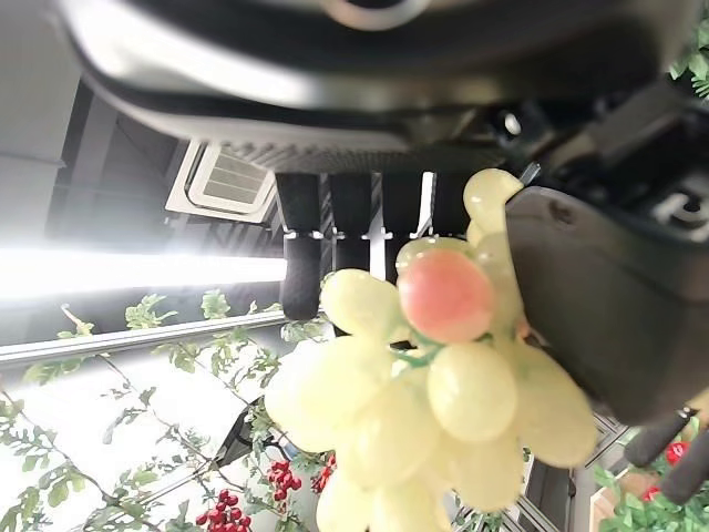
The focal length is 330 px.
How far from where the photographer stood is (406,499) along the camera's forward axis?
7.1 cm

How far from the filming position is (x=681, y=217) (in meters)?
0.061

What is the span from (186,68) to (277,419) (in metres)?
0.079

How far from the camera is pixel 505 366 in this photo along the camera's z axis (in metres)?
0.066

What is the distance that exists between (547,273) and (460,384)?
0.029 m

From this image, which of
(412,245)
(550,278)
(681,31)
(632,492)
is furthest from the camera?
(632,492)

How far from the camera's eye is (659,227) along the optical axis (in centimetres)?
5.7

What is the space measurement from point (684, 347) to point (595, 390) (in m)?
0.018

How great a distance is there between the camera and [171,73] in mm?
50

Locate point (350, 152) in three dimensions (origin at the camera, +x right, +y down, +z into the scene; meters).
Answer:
(-0.005, -0.029, 0.077)

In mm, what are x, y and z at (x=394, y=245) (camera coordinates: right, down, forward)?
(10, -14, 138)

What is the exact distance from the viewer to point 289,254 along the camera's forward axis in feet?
0.442

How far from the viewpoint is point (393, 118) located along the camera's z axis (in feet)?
0.181

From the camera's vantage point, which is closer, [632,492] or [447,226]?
[447,226]

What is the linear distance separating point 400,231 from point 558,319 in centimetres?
7.6

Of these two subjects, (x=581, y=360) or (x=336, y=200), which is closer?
(x=581, y=360)

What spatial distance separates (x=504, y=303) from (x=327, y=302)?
45 millimetres

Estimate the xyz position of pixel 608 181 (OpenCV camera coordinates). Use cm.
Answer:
(4.4, -1.8, 6.2)

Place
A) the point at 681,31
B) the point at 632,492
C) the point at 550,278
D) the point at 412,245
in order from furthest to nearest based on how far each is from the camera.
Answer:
the point at 632,492
the point at 412,245
the point at 550,278
the point at 681,31

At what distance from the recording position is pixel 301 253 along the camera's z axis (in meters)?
0.134

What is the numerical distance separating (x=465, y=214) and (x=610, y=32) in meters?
0.076

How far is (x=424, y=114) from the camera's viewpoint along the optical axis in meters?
0.055

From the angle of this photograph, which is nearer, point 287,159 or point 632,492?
point 287,159
